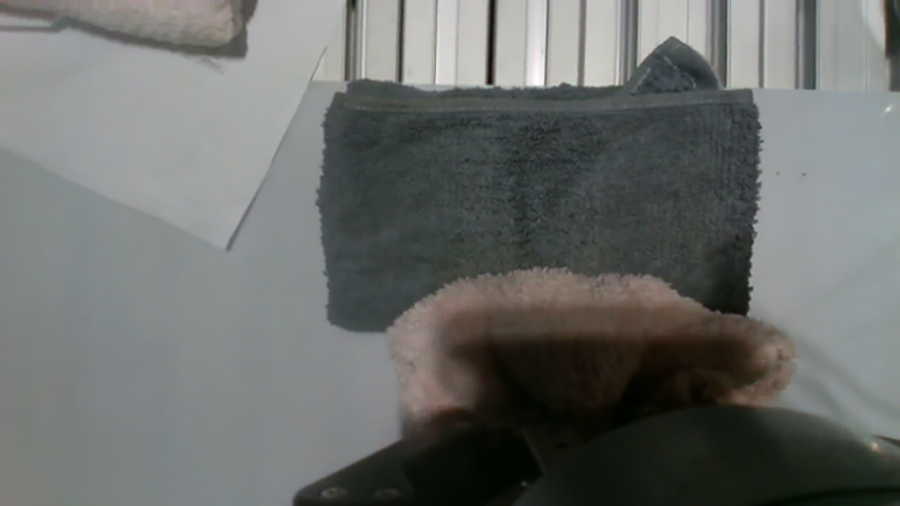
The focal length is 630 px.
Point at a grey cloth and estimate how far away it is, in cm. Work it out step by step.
Pixel: (488, 180)
Opposite edges: (319, 195), (757, 173)
Size in pixels = √((757 - 319)² + (195 - 173)²) = 439 px
Real size ≈ 18.3 cm
Distance = focal length × real size / size in pixels = 630 × 18.3 / 439 = 26.3 cm
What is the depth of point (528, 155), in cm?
26.7
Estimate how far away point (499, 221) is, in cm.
27.0
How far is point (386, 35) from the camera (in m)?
0.33
